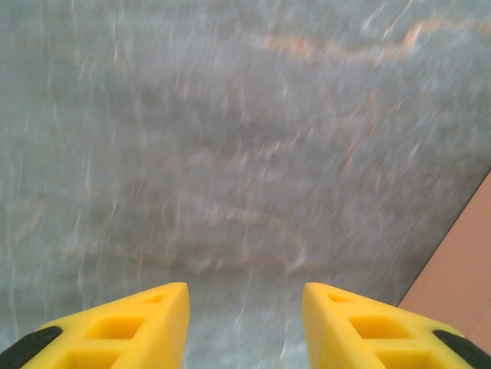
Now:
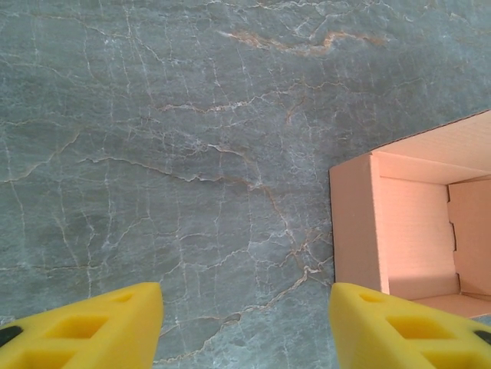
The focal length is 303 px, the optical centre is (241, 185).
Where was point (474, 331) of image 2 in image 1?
on the gripper
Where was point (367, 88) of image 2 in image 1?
[464, 103]
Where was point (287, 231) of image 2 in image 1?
hidden
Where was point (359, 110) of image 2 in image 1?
[451, 137]
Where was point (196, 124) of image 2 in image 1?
[212, 185]
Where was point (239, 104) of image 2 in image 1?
[276, 149]
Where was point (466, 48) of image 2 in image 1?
out of view
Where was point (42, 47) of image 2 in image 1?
out of view
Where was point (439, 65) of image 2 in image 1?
out of view
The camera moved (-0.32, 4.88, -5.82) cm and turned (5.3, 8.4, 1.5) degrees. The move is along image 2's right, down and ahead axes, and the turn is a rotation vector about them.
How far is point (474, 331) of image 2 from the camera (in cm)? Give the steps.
Same point in image 1: it moves with the camera, so can't triangulate
Depth: about 6.2 cm
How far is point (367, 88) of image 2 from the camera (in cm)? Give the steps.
Same point in image 1: (464, 103)
Lens distortion: small
Corrected for the turn = (464, 103) rotated by (-5.3, -8.4, -1.5) degrees = (397, 134)
Shift in y = 134 - 88 = 46 px
Pixels from centre = 134 - 185 = -51 px
Depth = (focal length * move down - pixels from centre * move ahead) / shift = (303 * 4.88 - (-51) * (-5.82)) / 46 = (1478.64 - 296.82) / 46 = 1181.82 / 46 = 25.7 cm
